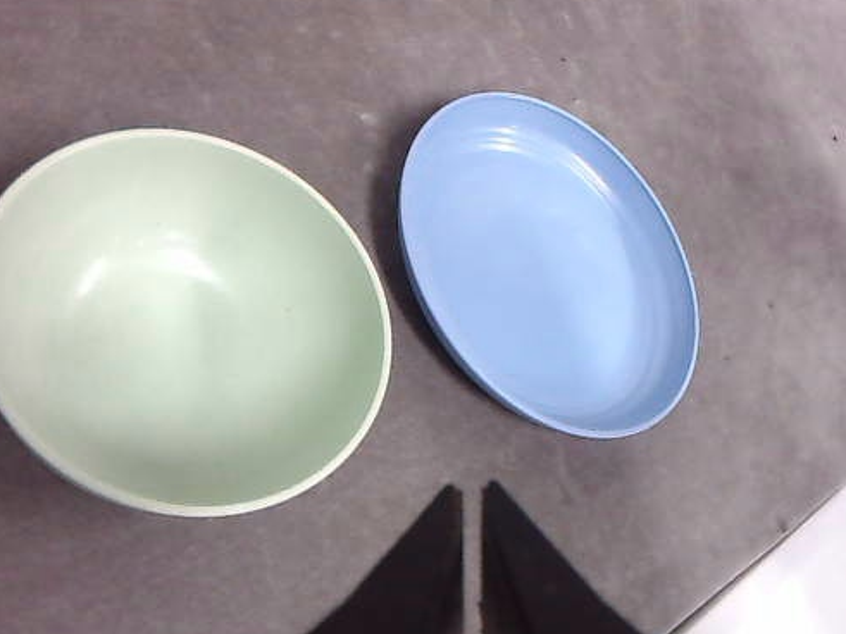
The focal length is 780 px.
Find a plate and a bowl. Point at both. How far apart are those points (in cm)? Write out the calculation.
Plate: at (550, 271), depth ≈ 43.7 cm
Bowl: at (178, 326), depth ≈ 30.6 cm
Offset across the image ≈ 16.1 cm
Depth offset = 43.7 − 30.6 = 13.1 cm
Total distance = √(offset across the image² + depth offset²) = √(16.1² + 13.1²) = 20.8 cm
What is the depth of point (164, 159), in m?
0.285
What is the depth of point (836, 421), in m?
0.551
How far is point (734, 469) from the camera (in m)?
0.470
